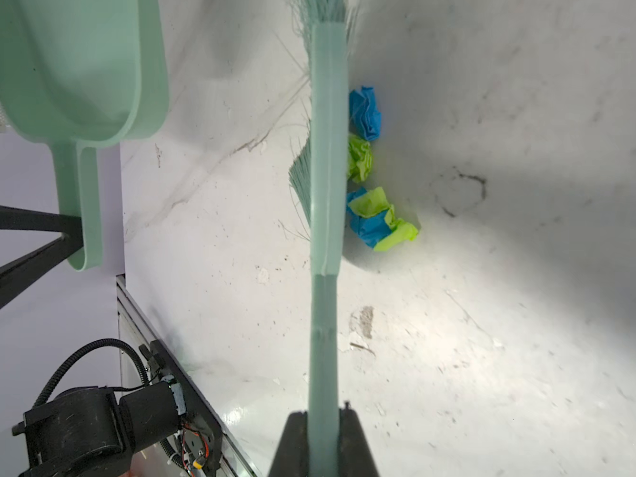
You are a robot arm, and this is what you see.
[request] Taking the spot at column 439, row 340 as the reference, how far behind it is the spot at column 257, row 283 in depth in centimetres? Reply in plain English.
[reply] Approximately 11.0 cm.
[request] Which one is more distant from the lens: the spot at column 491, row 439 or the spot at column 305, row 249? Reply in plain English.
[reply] The spot at column 305, row 249 is the more distant one.
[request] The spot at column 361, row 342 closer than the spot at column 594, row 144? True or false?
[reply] False
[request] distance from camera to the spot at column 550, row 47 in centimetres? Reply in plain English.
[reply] It's 11.5 cm away.
